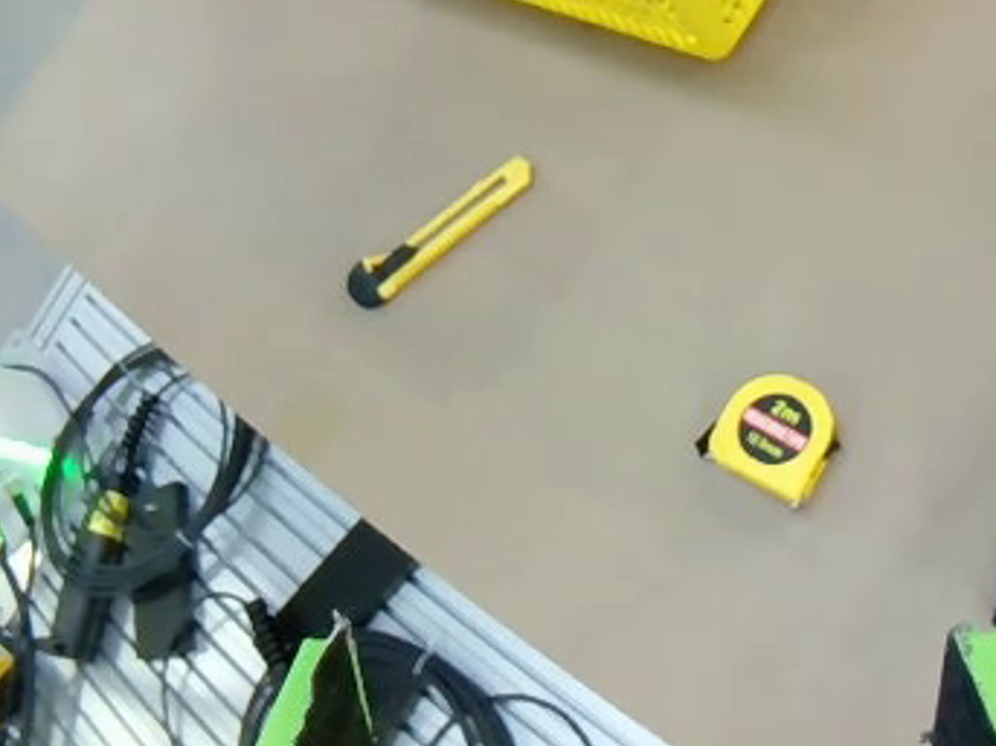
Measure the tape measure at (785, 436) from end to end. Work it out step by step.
Physical size ≈ 6.0 cm
Opposite edges: (727, 404), (826, 460)
Size in pixels = √((826 - 727)² + (460 - 404)²) = 114 px
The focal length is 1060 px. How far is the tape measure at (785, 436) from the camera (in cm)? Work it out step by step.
Distance = focal length × physical size / size in pixels = 1060 × 6.0 / 114 = 55.8 cm
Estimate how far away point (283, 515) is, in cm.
82.0
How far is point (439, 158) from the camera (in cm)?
70.7
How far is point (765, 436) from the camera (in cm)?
53.5
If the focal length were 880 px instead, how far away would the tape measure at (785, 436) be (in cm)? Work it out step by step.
Distance = focal length × physical size / size in pixels = 880 × 6.0 / 114 = 46.3 cm
